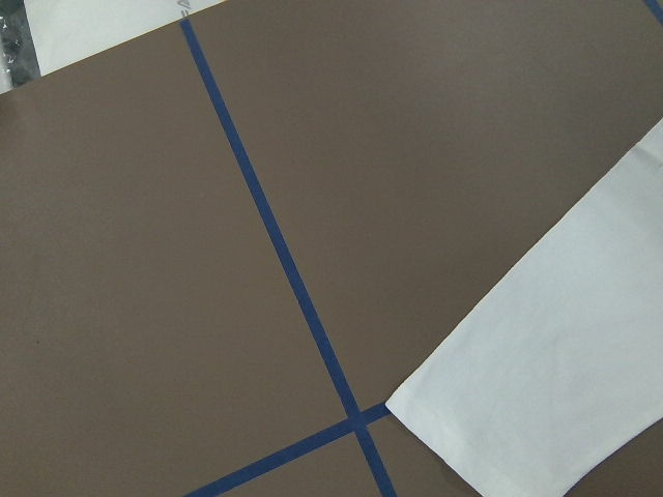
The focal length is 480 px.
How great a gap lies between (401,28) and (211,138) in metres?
0.20

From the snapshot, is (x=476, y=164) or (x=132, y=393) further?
(x=476, y=164)

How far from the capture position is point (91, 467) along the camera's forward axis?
0.35 meters

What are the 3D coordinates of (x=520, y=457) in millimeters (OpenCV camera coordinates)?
(134, 147, 342)

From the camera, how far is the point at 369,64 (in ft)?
1.43

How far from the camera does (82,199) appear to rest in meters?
0.41

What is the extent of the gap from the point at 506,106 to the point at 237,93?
237mm

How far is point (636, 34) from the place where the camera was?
0.43 metres

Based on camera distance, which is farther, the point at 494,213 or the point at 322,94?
the point at 322,94

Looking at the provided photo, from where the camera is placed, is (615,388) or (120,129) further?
(120,129)

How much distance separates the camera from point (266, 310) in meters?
0.38

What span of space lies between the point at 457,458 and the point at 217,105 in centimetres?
35.0

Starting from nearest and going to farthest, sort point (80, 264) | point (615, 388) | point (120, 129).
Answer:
1. point (615, 388)
2. point (80, 264)
3. point (120, 129)

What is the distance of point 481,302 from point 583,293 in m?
0.08

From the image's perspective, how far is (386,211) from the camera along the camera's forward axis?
397 mm

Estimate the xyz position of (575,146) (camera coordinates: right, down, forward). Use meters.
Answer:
(0.205, -0.088, 0.406)

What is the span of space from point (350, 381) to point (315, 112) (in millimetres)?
231

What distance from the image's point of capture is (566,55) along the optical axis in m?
0.43

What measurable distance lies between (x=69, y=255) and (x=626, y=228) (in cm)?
45.3

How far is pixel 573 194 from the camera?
1.295ft

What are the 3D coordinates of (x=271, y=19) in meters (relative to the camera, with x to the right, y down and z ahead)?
(-0.057, -0.219, 0.453)

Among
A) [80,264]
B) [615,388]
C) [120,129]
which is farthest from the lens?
[120,129]

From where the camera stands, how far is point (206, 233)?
0.40 meters
